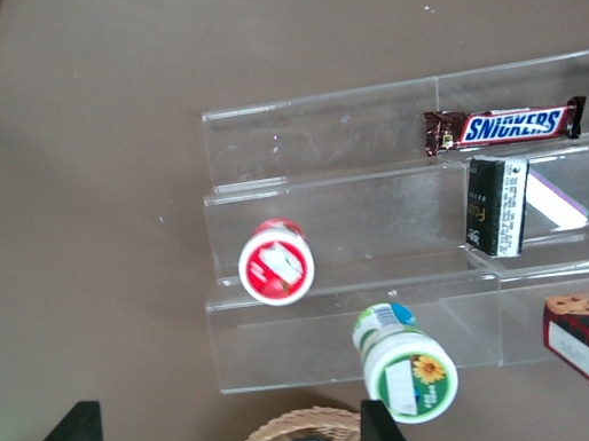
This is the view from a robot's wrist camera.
(1) Planning a pinch grasp: is the white lid at (276, 262) narrower than the 10 cm finger gap?
Solution: Yep.
(2) Say which is nearer to the lens: the white lid at (276, 262) or the sunflower at (430, 371).
Solution: The sunflower.
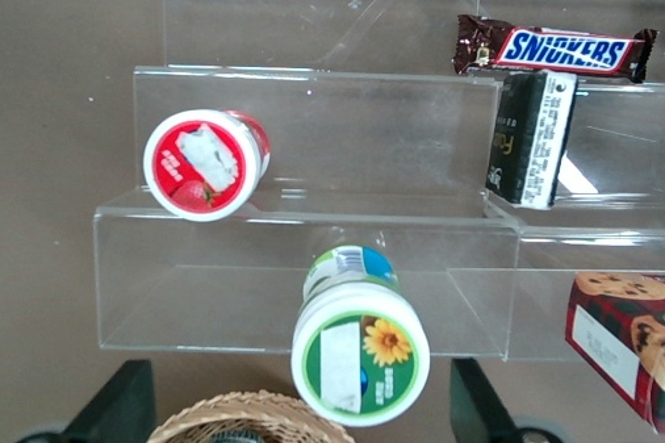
(3) Say which is nearer to the lens: the white lid at (220, 122) or the sunflower at (387, 343).
Solution: The sunflower.
